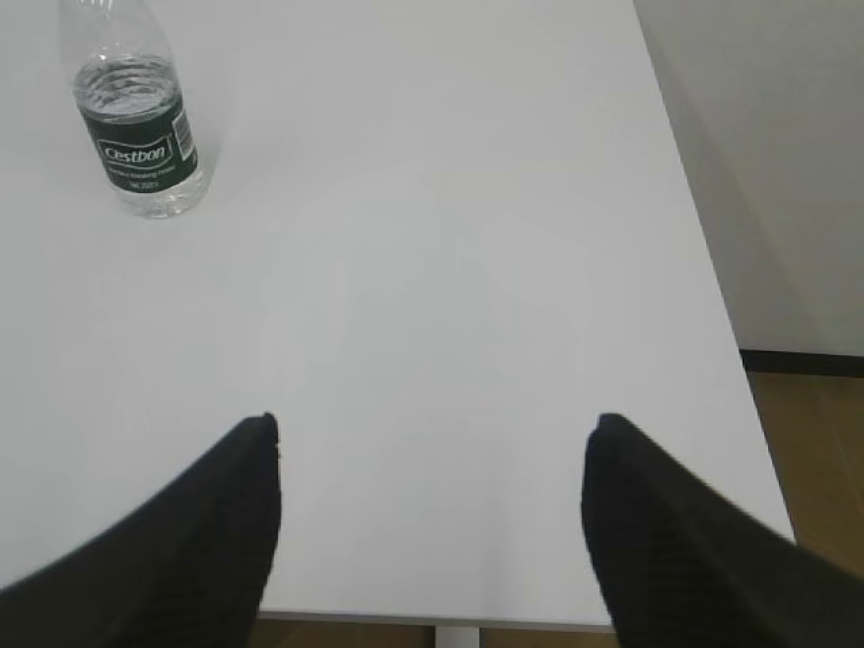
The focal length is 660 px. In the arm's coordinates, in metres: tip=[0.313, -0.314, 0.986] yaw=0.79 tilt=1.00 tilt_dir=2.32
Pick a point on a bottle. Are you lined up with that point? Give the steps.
Bottle: pixel (115, 53)
Going straight down, the gripper lands at: (390, 617)
Error right in the picture: about -0.159 m
Error up in the picture: about 0.272 m
Picture right, in the arm's axes = (cos(yaw), sin(yaw)) = (cos(0.79), sin(0.79)) = (0.704, 0.710)
Picture up, in the arm's axes = (-sin(yaw), cos(yaw)) = (-0.710, 0.704)
Move = error right * picture right + error up * picture up = -0.159 * (0.704, 0.710) + 0.272 * (-0.710, 0.704) = (-0.305, 0.079) m
Target = tip + move = (0.313, -0.314) + (-0.305, 0.079) = (0.008, -0.235) m
Distance to move = sqrt((-0.305)^2 + 0.079^2) = 0.315 m
Lined up (within 0.02 m)? 0.315 >= 0.02, so no
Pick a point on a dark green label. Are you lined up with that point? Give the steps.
Dark green label: pixel (149, 155)
Going straight down, the gripper lands at: (390, 617)
Error right in the picture: about -0.149 m
Error up in the picture: about 0.247 m
Picture right, in the arm's axes = (cos(yaw), sin(yaw)) = (cos(0.79), sin(0.79)) = (0.704, 0.710)
Picture up, in the arm's axes = (-sin(yaw), cos(yaw)) = (-0.710, 0.704)
Move = error right * picture right + error up * picture up = -0.149 * (0.704, 0.710) + 0.247 * (-0.710, 0.704) = (-0.280, 0.068) m
Target = tip + move = (0.313, -0.314) + (-0.280, 0.068) = (0.033, -0.246) m
Distance to move = sqrt((-0.280)^2 + 0.068^2) = 0.288 m
Lined up (within 0.02 m)? 0.288 >= 0.02, so no
